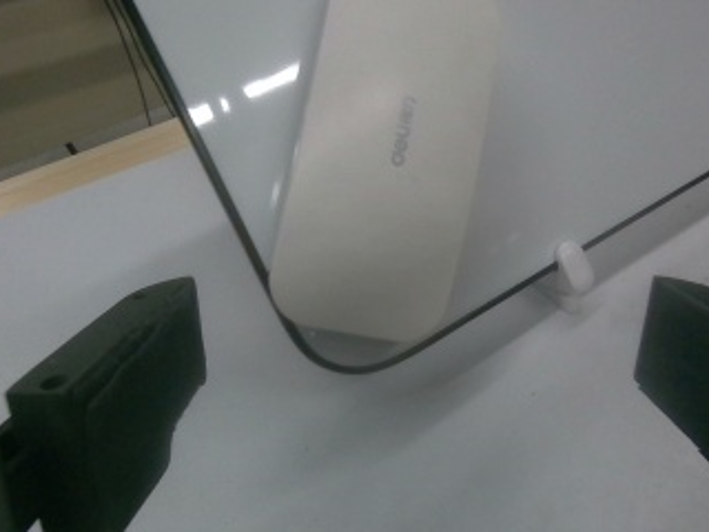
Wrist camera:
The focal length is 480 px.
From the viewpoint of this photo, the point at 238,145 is 16.5 centimeters away.
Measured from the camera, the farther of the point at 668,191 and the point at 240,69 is the point at 668,191.
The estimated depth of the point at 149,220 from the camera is 31.0 centimeters.
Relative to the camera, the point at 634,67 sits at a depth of 21.9 centimeters.
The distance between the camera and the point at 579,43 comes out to 20.9 centimeters.
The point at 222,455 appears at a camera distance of 19.9 centimeters.
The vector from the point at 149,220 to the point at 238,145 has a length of 17.1 centimeters.
